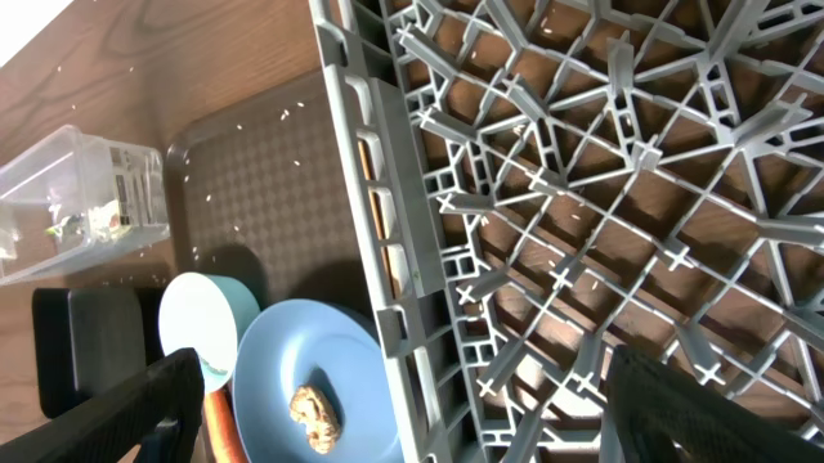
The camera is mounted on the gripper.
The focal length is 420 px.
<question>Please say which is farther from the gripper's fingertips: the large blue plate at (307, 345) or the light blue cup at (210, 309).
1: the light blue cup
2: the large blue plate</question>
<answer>1</answer>
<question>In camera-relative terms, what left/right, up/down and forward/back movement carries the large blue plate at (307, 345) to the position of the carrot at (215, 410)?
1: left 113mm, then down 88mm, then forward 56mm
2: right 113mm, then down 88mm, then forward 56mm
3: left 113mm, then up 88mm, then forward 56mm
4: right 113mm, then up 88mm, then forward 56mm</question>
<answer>1</answer>
